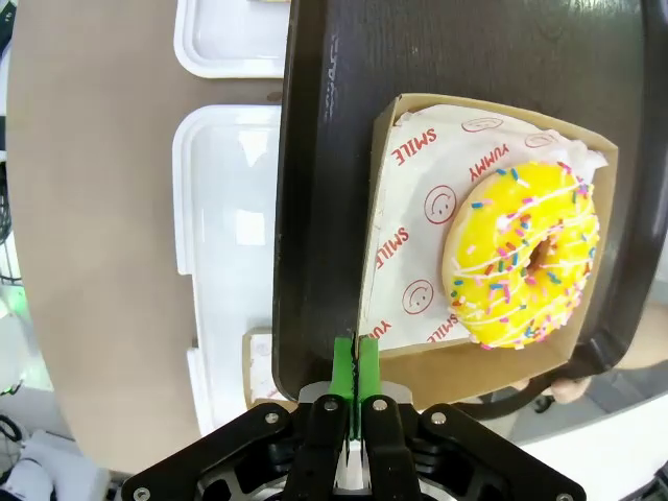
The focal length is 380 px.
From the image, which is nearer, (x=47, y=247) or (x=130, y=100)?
(x=130, y=100)

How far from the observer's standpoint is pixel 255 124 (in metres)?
0.360

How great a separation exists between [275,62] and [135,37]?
167 millimetres

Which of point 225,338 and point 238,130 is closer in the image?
point 238,130

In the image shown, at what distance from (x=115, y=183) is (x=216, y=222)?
0.131 metres

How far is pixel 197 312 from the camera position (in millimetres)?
417

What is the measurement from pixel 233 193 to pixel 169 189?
74 mm

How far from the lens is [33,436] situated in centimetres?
140.5

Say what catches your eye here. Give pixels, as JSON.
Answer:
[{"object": "paper-lined cardboard box", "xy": [412, 262]}, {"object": "yellow sprinkled donut", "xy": [524, 256]}, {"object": "dark brown tray", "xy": [324, 158]}]

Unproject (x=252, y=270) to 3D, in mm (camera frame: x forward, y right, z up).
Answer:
(424, -95, -13)

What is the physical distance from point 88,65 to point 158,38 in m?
0.091

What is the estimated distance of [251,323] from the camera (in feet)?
1.462

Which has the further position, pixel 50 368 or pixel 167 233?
pixel 50 368

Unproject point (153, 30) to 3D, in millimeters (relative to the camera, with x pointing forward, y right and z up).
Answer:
(323, -197, 248)

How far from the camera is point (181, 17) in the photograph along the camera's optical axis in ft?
0.990

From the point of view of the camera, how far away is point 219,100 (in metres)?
0.362

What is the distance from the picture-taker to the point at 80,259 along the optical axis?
395 mm

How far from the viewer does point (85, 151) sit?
0.355 metres
